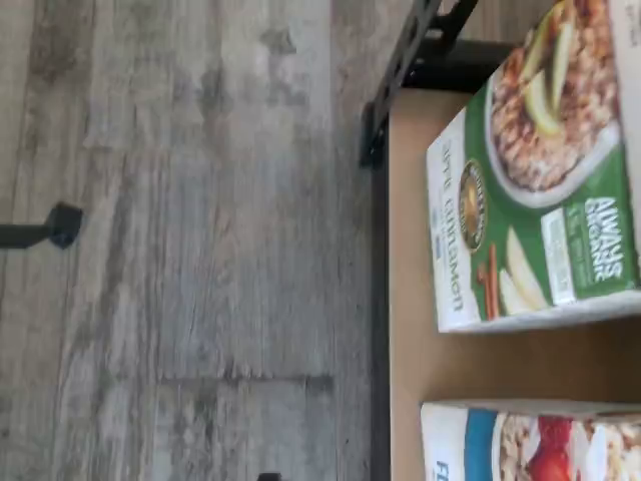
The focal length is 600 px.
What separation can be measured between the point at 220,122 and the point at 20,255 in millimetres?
183

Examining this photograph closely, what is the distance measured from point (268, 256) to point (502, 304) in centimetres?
22.5

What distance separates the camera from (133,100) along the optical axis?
1.615 ft

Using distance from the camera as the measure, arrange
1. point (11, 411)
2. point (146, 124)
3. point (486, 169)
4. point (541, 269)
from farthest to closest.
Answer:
point (146, 124), point (11, 411), point (486, 169), point (541, 269)

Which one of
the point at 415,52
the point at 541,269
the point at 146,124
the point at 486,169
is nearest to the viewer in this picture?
the point at 541,269

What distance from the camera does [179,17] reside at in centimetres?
51.2

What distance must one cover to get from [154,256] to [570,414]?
0.330m

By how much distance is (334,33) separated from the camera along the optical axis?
0.524 meters

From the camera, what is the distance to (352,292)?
47.6cm

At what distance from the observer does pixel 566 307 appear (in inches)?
9.65

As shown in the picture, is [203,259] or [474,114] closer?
[474,114]

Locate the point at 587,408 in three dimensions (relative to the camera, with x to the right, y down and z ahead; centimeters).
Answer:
(10.8, 6.6, 25.5)

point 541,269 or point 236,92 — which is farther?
point 236,92

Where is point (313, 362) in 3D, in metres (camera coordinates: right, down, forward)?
(-0.012, 0.084, 0.460)

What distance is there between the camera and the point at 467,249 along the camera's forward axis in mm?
334

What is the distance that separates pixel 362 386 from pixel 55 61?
357mm

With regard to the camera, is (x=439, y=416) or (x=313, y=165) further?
(x=313, y=165)

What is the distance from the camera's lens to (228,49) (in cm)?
51.1

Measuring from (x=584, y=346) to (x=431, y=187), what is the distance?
0.485ft

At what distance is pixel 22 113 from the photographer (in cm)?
48.1

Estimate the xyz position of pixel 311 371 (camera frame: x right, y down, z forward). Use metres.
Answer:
(-0.013, 0.091, 0.459)

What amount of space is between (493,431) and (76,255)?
13.11 inches

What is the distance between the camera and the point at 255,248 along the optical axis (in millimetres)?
476
